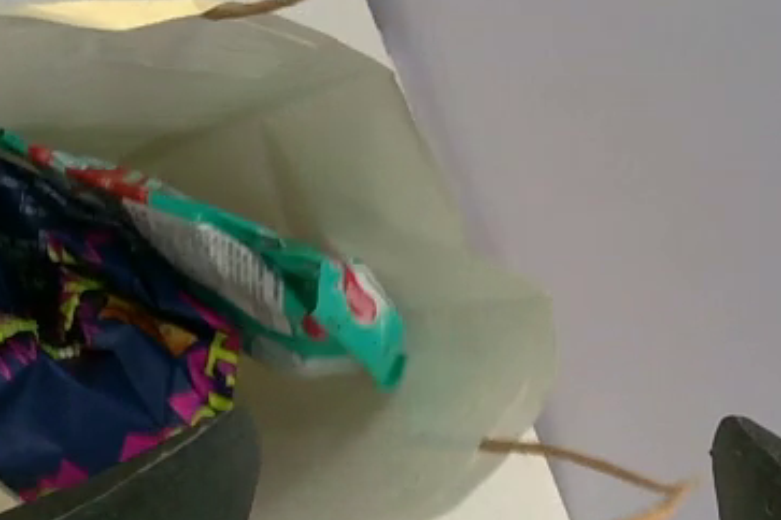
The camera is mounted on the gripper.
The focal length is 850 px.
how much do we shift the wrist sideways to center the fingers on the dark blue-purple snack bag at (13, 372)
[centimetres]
14.3 to the left

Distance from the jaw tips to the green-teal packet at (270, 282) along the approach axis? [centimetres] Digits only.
13.1

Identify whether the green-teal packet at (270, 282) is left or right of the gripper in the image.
left

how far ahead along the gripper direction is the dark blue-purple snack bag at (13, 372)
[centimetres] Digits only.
6.4

